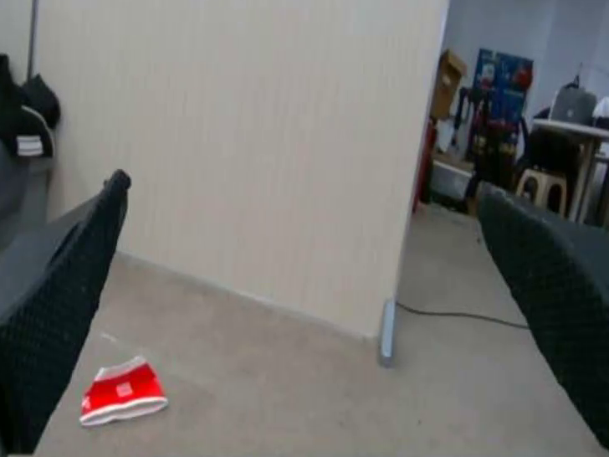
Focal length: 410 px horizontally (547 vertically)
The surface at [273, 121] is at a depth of 1.25 metres.
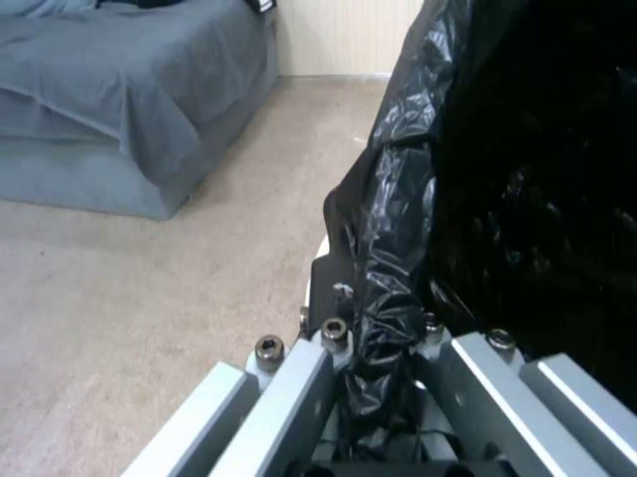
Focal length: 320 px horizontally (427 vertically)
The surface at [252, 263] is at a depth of 0.68 metres.
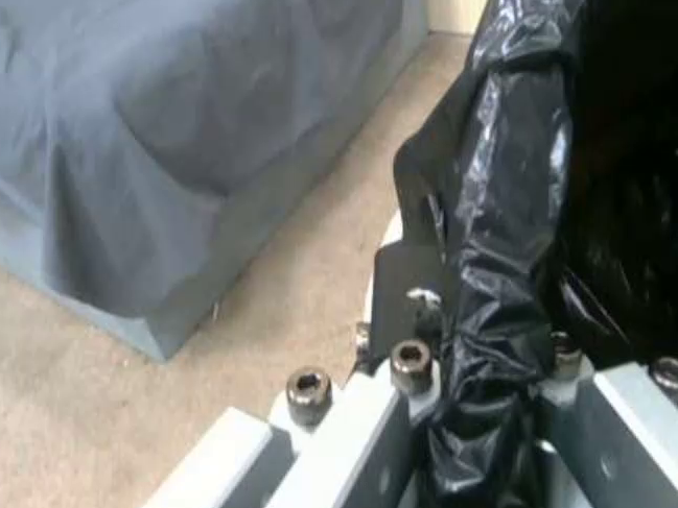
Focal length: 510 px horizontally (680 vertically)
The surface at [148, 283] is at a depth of 0.55 metres.
